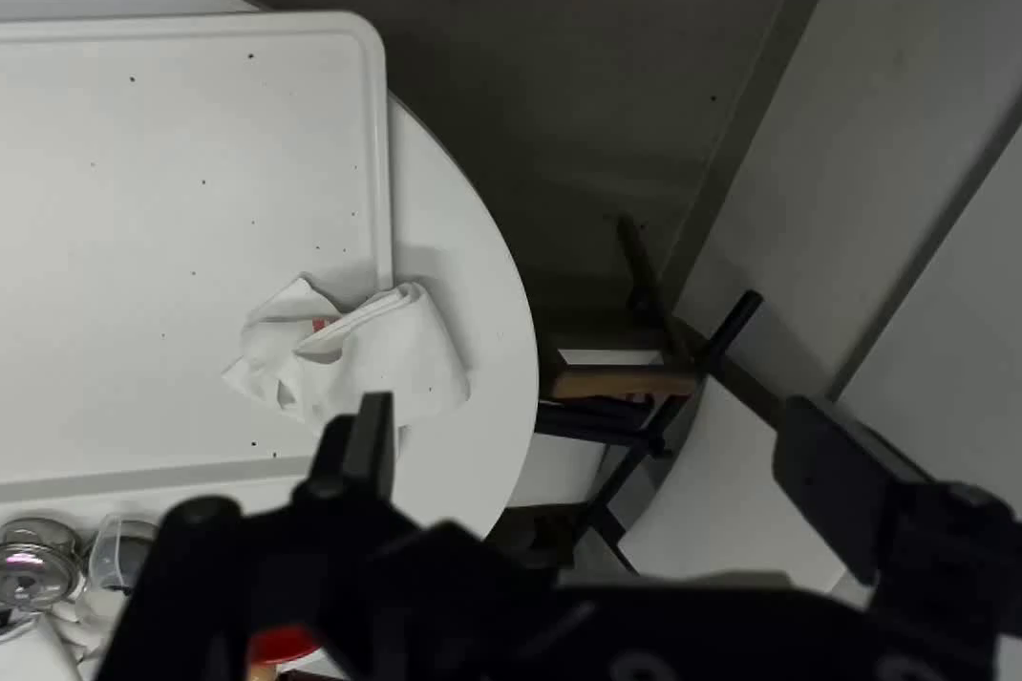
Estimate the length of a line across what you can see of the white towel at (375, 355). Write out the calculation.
Actual size ≈ 19.3 cm
Edge pixels: (242, 350), (459, 359)
Size in pixels = √((459 - 242)² + (359 - 350)²) = 217 px
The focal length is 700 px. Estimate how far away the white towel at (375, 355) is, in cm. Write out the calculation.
Distance from the camera = focal length × actual size / size in pixels = 700 × 19.3 / 217 = 62.3 cm
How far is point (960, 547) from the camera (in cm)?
9.8
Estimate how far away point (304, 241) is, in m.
0.60
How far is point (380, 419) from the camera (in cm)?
14.1
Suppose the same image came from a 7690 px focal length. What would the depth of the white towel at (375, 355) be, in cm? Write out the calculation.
Distance from the camera = focal length × actual size / size in pixels = 7690 × 19.3 / 217 = 683.9 cm
